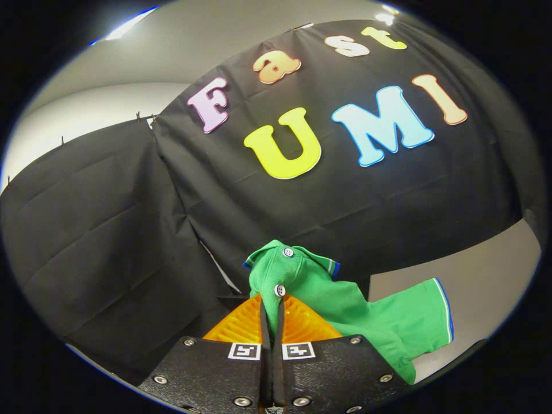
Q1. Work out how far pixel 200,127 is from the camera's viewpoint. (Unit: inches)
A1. It's 35.2 inches away.

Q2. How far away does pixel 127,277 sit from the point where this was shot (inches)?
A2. About 23.2 inches.

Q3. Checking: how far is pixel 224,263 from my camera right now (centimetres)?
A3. 93.3 centimetres.

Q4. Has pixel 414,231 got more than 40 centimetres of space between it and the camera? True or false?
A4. true

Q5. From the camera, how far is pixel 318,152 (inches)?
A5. 30.5 inches from the camera.

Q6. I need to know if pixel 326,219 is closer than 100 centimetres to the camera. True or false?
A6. true

